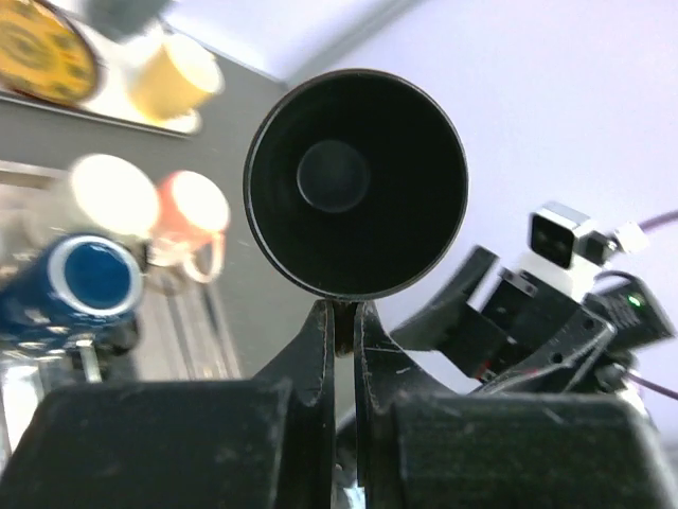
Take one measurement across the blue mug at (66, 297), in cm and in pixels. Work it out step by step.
Physical span ~ 8.3 cm
Endpoints: (41, 252), (90, 339)
Span in the image = sqrt((90 - 41)**2 + (339 - 252)**2) = 100 px
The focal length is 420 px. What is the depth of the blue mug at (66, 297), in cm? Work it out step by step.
Distance = focal length * physical span / span in the image = 420 * 8.3 / 100 = 34.9 cm
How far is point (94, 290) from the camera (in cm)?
33.2
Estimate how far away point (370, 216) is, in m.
0.154
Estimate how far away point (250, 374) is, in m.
0.549
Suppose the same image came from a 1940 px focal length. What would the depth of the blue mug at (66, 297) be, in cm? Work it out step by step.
Distance = focal length * physical span / span in the image = 1940 * 8.3 / 100 = 161.0 cm
